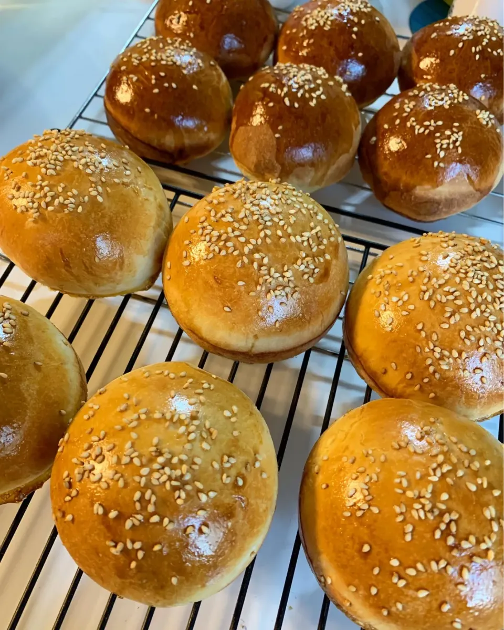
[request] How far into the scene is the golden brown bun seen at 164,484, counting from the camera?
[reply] 0.228 meters
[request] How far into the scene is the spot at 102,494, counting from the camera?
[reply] 0.230 meters
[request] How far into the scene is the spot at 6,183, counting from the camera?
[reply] 0.295 meters
